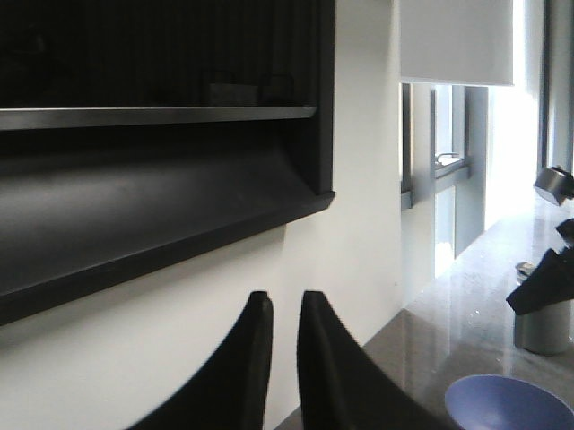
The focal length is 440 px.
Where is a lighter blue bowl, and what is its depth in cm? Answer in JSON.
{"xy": [482, 402], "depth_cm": 57.4}
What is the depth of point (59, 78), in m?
0.339
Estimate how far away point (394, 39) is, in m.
0.842
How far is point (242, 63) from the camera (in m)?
0.500
